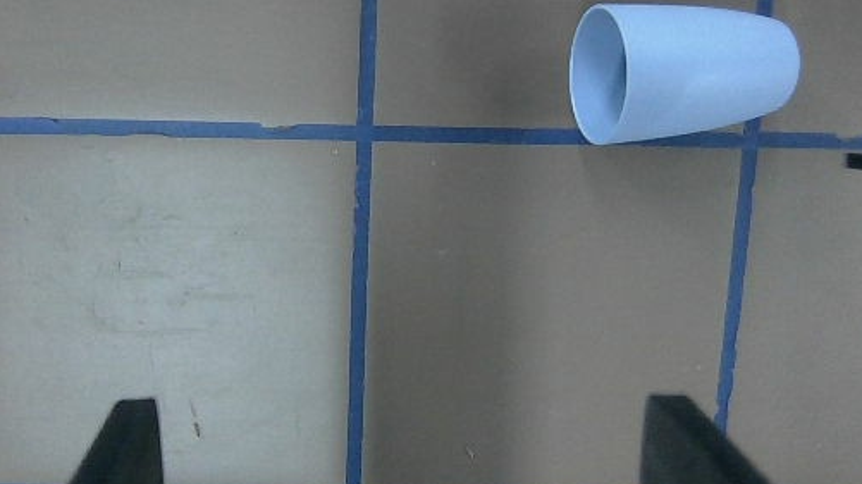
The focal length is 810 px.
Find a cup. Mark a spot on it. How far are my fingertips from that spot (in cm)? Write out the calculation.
Where the fingertips would meet: at (400, 413), depth: about 15.9 cm
Cup: at (656, 69), depth: about 41.9 cm
Forward = object depth - fingertip depth = 41.9 - 15.9 = 26.0 cm
Right of the fingertips: about 15.2 cm
Down from the fingertips: about -11.6 cm
Distance = sqrt(forward^2 + right^2 + down^2) = sqrt(26.0^2 + 15.2^2 + (-11.6)^2) = 32.3 cm
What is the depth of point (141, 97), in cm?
49.3
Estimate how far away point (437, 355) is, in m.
0.52
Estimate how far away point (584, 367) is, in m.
0.52
